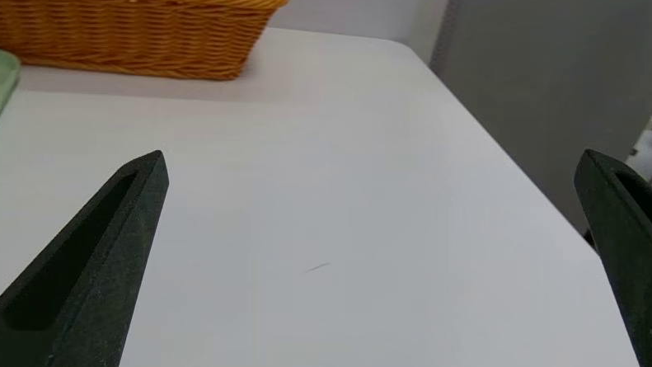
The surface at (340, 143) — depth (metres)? It's about 0.431 m away.
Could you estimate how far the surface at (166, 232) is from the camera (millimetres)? About 306 mm.
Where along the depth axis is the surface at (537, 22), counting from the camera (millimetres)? Roughly 738 mm.
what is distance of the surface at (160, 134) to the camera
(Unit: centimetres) It's 39.2 cm away.
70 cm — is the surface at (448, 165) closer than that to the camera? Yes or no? Yes.
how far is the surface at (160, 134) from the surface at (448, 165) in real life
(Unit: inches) ~8.9 in
